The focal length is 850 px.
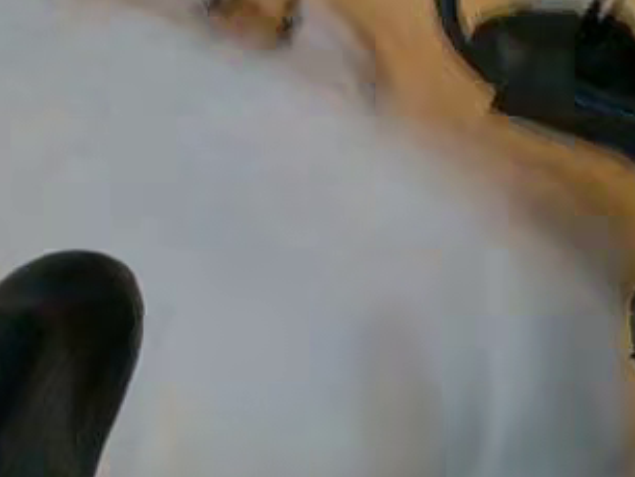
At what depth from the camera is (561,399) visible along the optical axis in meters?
0.28

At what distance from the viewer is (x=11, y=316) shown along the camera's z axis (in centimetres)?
7.8

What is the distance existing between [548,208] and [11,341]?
0.28 meters

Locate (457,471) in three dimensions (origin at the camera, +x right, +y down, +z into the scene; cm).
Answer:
(4.4, 7.4, 26.8)

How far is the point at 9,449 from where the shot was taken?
67mm

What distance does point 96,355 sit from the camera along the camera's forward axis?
9.1 centimetres

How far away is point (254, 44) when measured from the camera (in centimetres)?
45.4

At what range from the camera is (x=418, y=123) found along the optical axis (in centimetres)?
35.3

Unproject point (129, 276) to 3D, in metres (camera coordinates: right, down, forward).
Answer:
(-0.022, 0.005, 0.102)

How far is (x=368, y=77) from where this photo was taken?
0.39 meters

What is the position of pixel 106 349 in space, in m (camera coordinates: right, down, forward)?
(-0.023, 0.012, 0.094)

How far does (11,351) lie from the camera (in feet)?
0.24

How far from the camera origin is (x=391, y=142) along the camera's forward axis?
1.199 feet
